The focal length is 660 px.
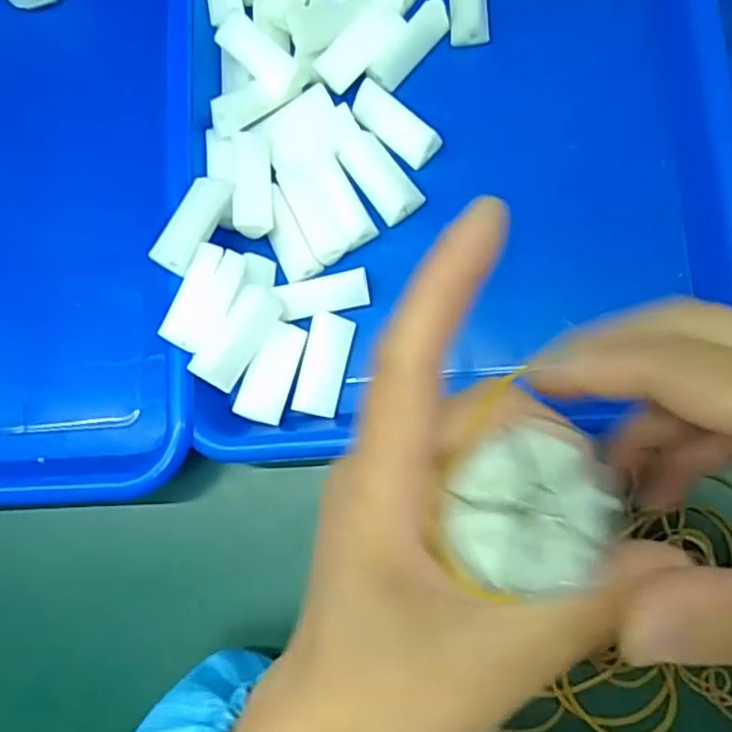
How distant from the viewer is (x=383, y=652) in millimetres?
162

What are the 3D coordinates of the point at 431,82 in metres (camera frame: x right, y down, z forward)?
(0.032, -0.141, 0.328)

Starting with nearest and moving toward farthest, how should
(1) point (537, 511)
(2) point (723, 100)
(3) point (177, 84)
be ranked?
(1) point (537, 511)
(2) point (723, 100)
(3) point (177, 84)

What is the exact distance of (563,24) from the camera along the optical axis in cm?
31.5

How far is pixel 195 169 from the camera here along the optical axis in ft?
1.020

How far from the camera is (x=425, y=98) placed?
32.7cm

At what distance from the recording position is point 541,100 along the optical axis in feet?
1.040

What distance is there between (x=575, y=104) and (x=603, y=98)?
12mm

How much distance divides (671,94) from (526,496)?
0.228 m

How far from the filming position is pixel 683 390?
0.161 metres

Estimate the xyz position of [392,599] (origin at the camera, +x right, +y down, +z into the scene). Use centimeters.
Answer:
(0.6, 5.6, 16.0)

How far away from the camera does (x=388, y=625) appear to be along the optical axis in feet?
0.528

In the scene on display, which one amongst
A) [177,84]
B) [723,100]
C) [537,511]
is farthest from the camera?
[177,84]

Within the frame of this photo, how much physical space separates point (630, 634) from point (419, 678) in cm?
5.1

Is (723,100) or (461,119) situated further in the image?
(461,119)

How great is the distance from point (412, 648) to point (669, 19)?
28.8 cm

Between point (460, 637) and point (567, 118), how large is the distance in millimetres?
247

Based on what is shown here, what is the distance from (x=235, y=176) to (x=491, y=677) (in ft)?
0.758

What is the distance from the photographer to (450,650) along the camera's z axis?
0.162m

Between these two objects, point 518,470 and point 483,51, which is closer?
point 518,470

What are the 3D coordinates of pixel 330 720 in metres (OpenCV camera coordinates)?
(-0.009, 0.092, 0.172)

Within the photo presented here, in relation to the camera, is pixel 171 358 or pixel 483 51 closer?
pixel 171 358

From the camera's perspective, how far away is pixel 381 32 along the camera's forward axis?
1.045 ft
